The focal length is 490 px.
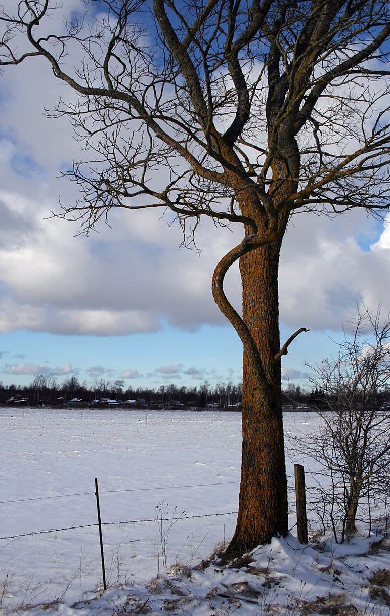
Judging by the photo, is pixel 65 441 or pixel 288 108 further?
pixel 65 441

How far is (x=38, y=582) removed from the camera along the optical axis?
6.74m

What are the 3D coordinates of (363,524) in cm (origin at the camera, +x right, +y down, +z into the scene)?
(285, 365, 815)

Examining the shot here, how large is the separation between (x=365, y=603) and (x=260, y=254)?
14.0 ft

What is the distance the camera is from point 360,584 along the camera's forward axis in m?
5.20

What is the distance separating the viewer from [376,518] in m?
8.46

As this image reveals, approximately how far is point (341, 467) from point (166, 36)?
6.82 m

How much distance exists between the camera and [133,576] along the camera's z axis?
264 inches

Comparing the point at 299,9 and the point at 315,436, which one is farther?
the point at 315,436

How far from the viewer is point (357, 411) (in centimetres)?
735

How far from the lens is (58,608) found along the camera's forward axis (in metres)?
4.73

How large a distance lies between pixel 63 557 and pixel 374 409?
5553mm

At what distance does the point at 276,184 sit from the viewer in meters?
6.91

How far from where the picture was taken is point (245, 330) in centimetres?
636

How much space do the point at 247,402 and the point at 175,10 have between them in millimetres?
5225

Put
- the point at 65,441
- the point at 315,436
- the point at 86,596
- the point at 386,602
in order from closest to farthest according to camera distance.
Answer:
the point at 386,602
the point at 86,596
the point at 315,436
the point at 65,441

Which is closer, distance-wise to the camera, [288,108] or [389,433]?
[288,108]

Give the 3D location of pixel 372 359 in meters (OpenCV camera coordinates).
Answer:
(2.72, 0.78, 7.39)

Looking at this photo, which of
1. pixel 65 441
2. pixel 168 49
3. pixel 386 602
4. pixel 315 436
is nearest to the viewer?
pixel 386 602

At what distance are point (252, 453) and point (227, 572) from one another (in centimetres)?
142

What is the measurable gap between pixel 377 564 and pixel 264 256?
4.12 m

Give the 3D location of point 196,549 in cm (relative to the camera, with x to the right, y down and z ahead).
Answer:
(3, 403, 813)

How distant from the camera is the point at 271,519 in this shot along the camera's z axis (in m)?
6.08
